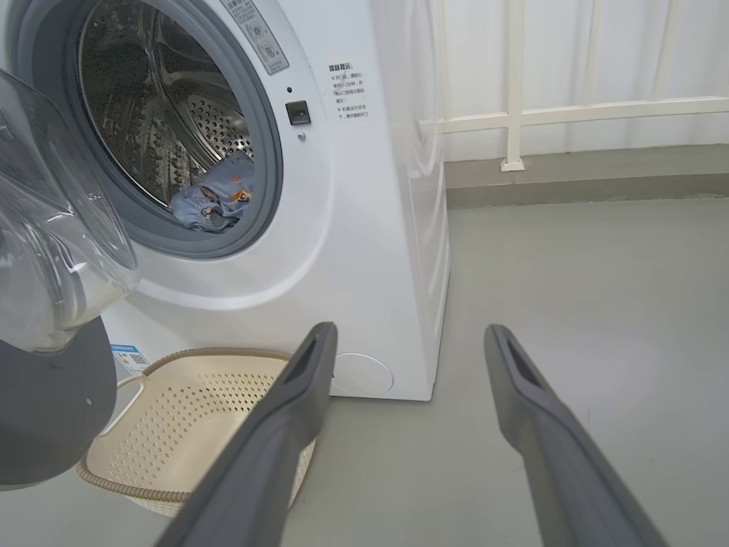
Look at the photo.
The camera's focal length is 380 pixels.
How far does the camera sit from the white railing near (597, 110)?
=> It's 103.3 cm away.
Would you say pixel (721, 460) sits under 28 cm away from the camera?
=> nope
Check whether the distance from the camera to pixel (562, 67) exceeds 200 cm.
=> nope
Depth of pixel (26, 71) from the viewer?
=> Maybe 42.8 cm.
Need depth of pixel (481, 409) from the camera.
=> Approximately 56.2 cm.
